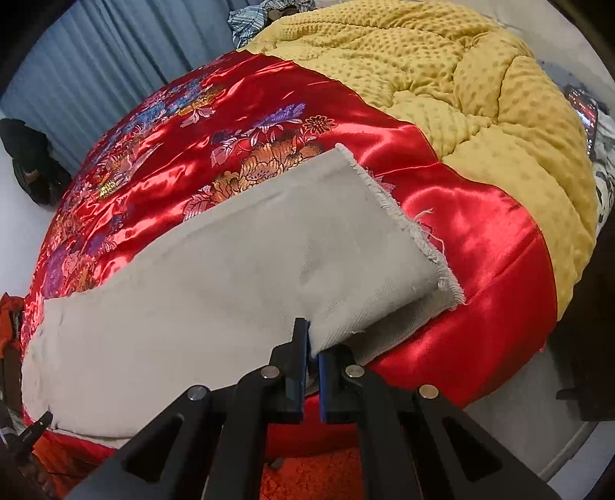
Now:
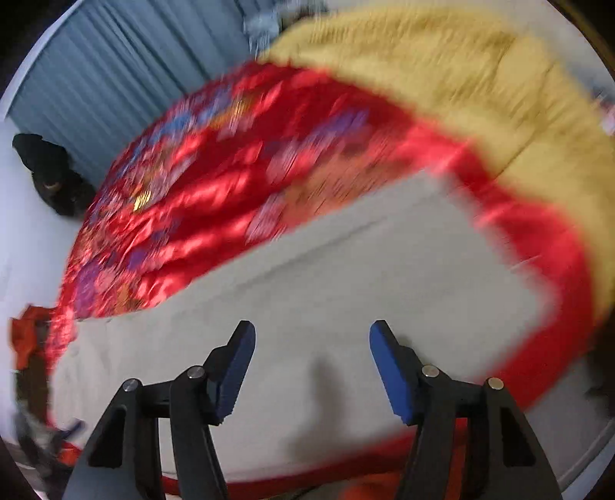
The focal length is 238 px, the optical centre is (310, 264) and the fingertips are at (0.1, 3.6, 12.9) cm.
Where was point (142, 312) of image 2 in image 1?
[94, 290]
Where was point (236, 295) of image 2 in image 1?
[161, 267]
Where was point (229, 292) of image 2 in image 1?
[156, 265]
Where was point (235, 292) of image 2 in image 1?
[161, 264]
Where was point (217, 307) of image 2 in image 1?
[147, 280]
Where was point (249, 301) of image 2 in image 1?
[172, 273]
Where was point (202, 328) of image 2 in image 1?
[136, 299]
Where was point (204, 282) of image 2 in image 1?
[141, 259]
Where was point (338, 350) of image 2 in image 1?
[240, 317]
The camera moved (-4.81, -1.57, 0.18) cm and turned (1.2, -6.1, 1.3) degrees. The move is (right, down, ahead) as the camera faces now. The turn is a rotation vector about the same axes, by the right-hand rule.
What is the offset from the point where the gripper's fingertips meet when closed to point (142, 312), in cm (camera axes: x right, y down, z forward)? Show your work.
In image 1: (94, 290)
Lens distortion: noticeable, but triangulation still works here
Corrected for the turn = (94, 290) rotated by (-1.2, 6.1, -1.3) degrees = (136, 297)
Parallax in y = 297 - 312 = -15 px
Pixels from centre = 297 - 264 = 33 px
Depth = (focal length · move down - pixels from centre · move ahead) / parallax = (238 · (-1.57) - 33 · 0.18) / (-15) = (-373.66 - 5.94) / (-15) = -379.6 / (-15) = 25.3 cm
Right of the camera ≈ -22.2 cm
Down from the camera ≈ 6.3 cm
Offset = (right, down, depth) - fingertips = (-22.2, 6.3, 25.3) - (0.1, 3.6, 12.9) = (-22.3, 2.7, 12.4) cm
Between the fingers? no
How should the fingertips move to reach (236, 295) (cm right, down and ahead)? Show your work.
In image 1: (161, 267)
Lens distortion: too large to triangulate
Depth by eye ≈ 19.2 cm
Right of the camera ≈ -6.2 cm
Down from the camera ≈ 2.6 cm
Offset = (right, down, depth) - fingertips = (-6.2, 2.6, 19.2) - (0.1, 3.6, 12.9) = (-6.3, -1.0, 6.3) cm
Between the fingers? no
